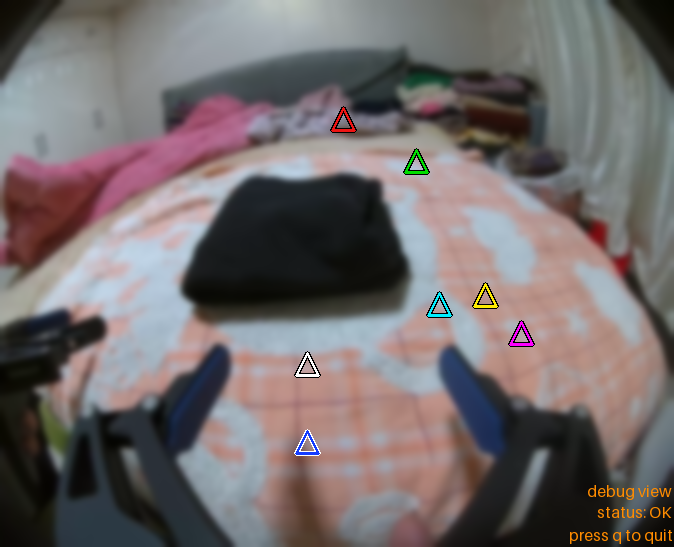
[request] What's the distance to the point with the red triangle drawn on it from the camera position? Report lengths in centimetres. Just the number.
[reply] 100.4
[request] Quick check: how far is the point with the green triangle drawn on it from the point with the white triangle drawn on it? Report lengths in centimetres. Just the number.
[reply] 57.5
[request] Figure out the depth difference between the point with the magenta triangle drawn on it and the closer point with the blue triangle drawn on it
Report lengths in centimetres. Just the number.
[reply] 3.4
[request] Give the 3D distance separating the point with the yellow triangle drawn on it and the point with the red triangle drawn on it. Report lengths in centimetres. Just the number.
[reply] 107.8
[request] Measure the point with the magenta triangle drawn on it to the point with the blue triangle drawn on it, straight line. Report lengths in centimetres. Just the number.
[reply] 18.5
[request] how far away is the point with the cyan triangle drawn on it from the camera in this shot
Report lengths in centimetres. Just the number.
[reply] 20.4
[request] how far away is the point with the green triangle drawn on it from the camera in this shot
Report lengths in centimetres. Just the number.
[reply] 57.8
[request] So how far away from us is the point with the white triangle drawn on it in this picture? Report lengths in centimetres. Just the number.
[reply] 18.0
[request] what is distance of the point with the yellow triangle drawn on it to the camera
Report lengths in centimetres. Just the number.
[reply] 20.9
